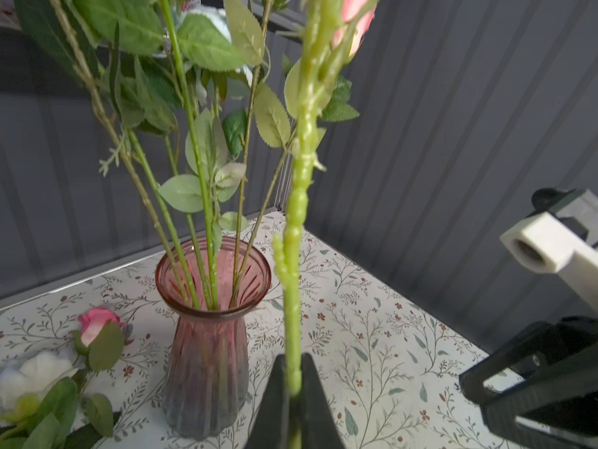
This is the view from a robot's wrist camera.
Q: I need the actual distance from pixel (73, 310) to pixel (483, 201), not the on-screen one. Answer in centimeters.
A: 75.3 centimeters
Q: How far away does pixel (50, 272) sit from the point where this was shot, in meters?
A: 0.423 meters
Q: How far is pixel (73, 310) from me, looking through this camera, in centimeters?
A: 37.9 centimeters
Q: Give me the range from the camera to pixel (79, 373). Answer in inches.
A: 11.4 inches
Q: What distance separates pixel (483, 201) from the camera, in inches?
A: 20.4 inches
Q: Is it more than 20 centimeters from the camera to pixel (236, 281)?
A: yep
